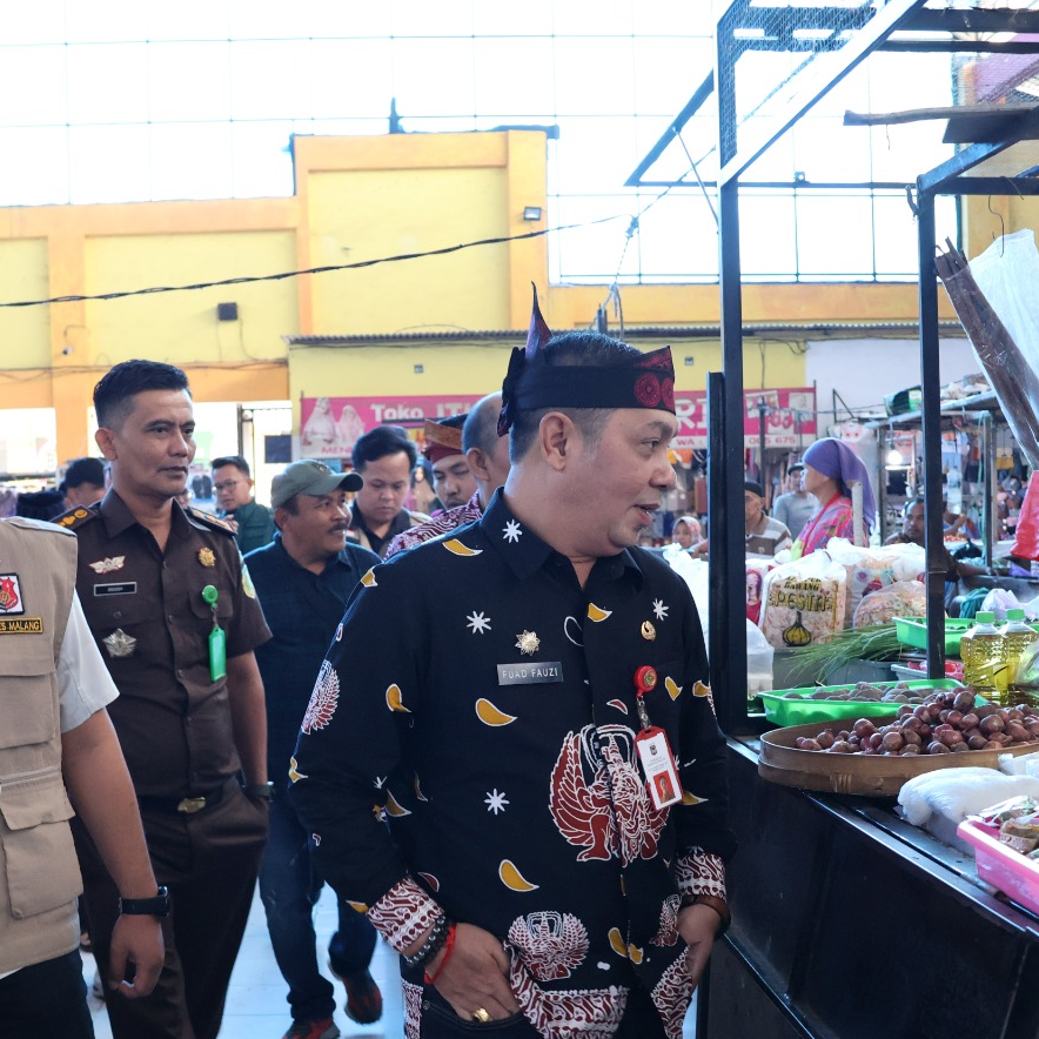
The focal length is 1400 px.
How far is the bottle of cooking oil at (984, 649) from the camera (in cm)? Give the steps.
Edges: (985, 611), (980, 693)
True size ≈ 20.7 cm
Apparent size = sqrt((985 - 980)^2 + (693 - 611)^2) = 82 px
Distance = focal length * true size / apparent size = 1400 * 20.7 / 82 = 353.4 cm
